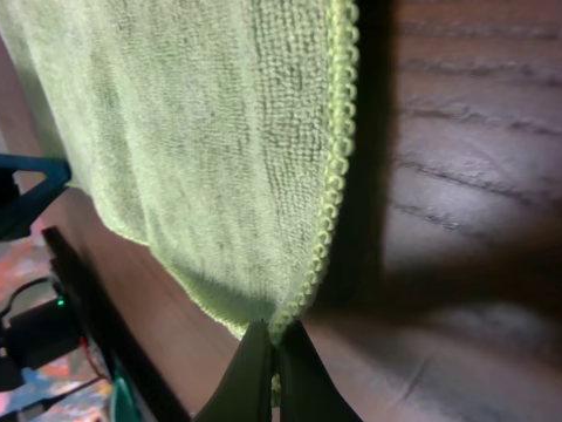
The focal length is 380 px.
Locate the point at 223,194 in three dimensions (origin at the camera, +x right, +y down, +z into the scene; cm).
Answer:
(-1.7, -0.5, 11.2)

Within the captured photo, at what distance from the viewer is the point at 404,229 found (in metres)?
0.069

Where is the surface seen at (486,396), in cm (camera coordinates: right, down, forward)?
(3.7, 3.3, 6.8)

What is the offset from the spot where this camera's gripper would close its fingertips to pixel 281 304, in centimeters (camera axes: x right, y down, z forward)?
(0.3, -0.9, 0.8)

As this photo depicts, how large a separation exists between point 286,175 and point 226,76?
2.9 centimetres

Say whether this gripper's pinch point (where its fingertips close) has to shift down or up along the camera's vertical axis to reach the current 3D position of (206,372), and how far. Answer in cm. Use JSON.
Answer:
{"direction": "down", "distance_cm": 5.5}

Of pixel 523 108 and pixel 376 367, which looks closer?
pixel 523 108

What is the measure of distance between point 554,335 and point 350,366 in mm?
51

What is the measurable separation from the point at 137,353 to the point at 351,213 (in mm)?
324

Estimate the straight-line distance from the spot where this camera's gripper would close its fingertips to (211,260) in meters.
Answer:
0.045

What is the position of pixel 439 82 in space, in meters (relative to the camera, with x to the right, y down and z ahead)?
(0.023, -0.019, 0.055)

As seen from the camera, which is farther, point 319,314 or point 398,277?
point 319,314

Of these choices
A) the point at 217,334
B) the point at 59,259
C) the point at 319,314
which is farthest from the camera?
the point at 59,259

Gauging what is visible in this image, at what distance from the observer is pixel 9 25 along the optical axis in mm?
242

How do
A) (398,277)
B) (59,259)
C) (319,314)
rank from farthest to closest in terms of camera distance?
(59,259) > (319,314) > (398,277)

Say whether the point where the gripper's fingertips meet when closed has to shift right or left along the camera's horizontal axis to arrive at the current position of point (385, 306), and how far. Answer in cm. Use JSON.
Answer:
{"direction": "right", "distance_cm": 2.5}

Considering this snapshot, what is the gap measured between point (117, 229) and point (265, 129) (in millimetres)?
134

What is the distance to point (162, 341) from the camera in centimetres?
26.4

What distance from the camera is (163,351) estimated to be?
273 millimetres

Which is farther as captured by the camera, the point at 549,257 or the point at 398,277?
the point at 398,277

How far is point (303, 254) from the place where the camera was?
9.2cm

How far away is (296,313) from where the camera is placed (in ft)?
0.305

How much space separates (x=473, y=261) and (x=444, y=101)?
0.026m

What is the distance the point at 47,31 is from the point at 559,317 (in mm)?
239

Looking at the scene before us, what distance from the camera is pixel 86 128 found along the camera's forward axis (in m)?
0.200

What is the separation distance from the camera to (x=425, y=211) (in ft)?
0.212

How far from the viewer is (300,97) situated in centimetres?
7.6
